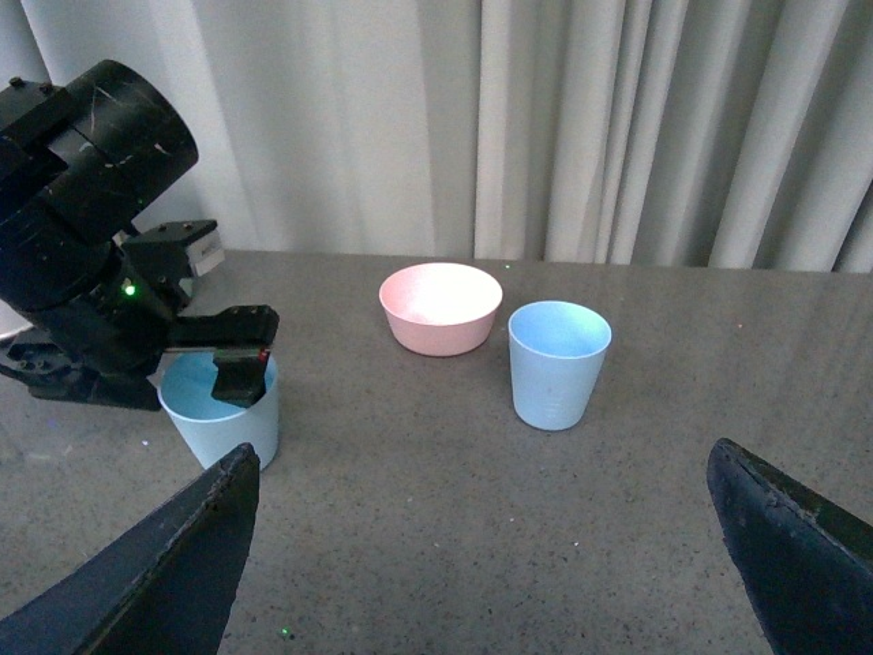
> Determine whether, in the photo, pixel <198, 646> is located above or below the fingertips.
Below
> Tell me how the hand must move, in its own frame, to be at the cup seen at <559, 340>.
Right 0.095 metres; down 0.164 metres; forward 0.318 metres
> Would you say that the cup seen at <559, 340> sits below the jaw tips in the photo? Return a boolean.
False
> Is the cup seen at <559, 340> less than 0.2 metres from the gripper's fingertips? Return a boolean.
False
